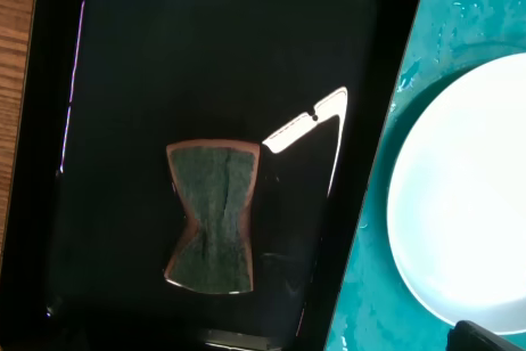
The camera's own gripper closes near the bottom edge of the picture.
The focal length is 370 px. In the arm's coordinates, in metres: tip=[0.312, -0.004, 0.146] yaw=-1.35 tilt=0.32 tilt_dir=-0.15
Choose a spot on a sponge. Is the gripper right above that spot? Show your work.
Sponge: at (213, 217)
Spot straight below the gripper: (242, 228)
Error right in the image ≈ -0.017 m
Error up in the image ≈ 0.008 m
Image right, in the arm's axes = (cos(yaw), sin(yaw)) = (cos(-1.35), sin(-1.35)) = (0.219, -0.976)
Image up, in the arm's axes = (-sin(yaw), cos(yaw)) = (0.976, 0.219)
Move = error right · image right + error up · image up = -0.017 · (0.219, -0.976) + 0.008 · (0.976, 0.219) = (0.004, 0.018) m
Goal = tip + move = (0.312, -0.004) + (0.004, 0.018) = (0.316, 0.014) m
Distance to move = √(0.004² + 0.018²) = 0.018 m
Lined up (within 0.02 m)? 0.018 < 0.02, so yes
